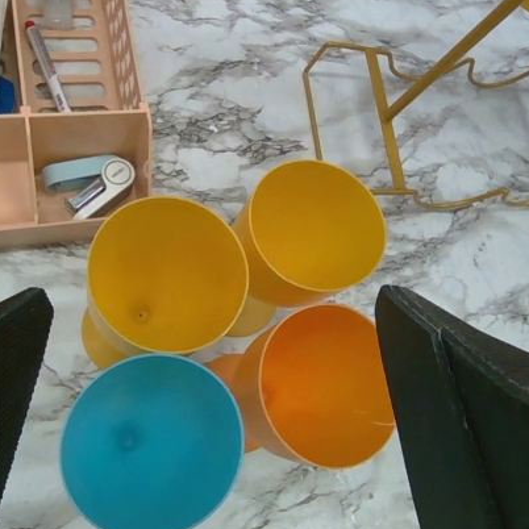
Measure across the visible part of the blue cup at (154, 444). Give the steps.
True size ≈ 8.5 cm
Edges: (61, 444), (244, 444)
Size in pixels = 244 - 61 = 183 px
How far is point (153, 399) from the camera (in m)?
0.335
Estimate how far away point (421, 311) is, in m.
0.120
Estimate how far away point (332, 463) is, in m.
0.282
